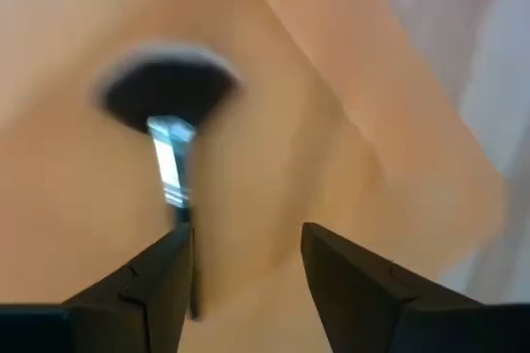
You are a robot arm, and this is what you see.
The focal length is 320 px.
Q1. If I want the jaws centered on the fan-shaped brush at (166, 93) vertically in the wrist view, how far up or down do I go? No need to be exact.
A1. Up 4 centimetres

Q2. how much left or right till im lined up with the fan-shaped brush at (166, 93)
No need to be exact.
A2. Left 4 centimetres

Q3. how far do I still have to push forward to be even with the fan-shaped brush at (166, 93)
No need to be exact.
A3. Around 8 centimetres

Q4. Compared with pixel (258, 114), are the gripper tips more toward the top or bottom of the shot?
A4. Bottom

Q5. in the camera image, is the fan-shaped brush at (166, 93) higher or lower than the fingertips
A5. Higher

